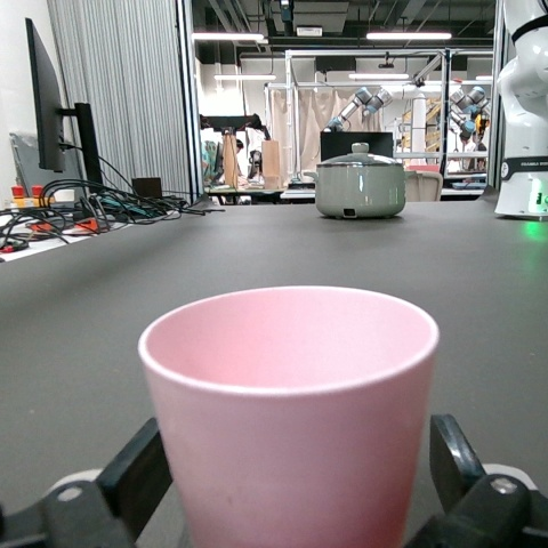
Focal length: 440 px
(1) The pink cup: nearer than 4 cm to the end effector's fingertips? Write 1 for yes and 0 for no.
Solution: 0
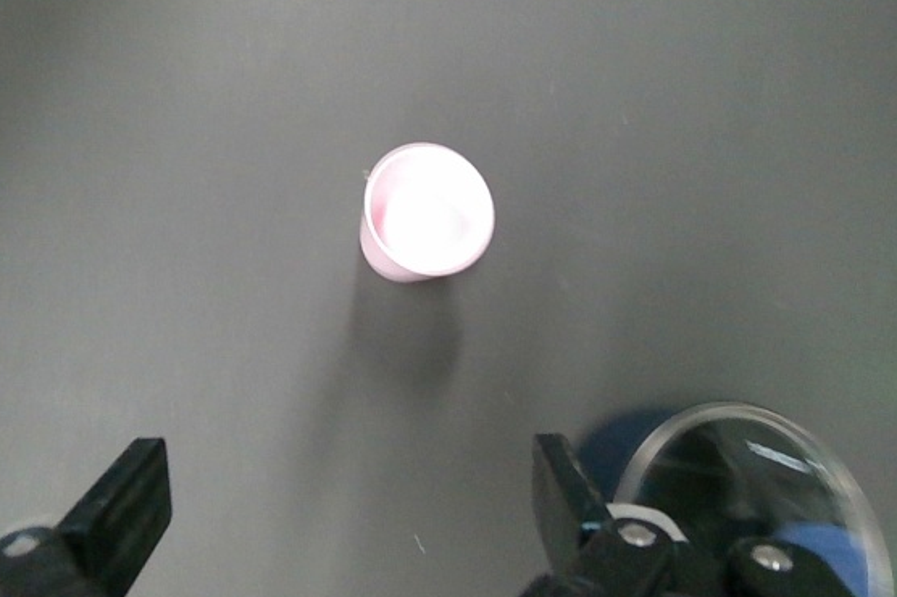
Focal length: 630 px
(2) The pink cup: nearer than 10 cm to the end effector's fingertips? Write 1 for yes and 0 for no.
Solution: 0
